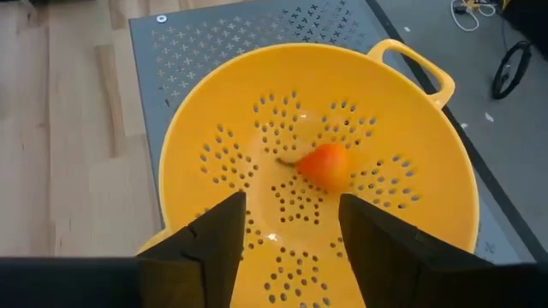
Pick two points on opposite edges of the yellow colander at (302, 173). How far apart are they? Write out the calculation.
Actual size ~ 15.2 cm
Opposite edges: (158, 173), (473, 173)
Apparent size = 473 - 158 = 315 px
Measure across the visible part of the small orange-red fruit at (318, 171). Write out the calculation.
Actual size ~ 2.9 cm
Opposite edges: (311, 151), (325, 190)
Apparent size = sqrt((325 - 311)**2 + (190 - 151)**2) = 41 px
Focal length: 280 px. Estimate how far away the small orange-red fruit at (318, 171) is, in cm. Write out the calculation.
Depth = focal length * actual size / apparent size = 280 * 2.9 / 41 = 19.8 cm
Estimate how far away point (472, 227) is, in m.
0.127
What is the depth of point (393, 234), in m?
0.074
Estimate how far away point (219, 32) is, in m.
0.259
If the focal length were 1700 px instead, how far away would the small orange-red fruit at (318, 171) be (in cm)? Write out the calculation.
Depth = focal length * actual size / apparent size = 1700 * 2.9 / 41 = 120.2 cm
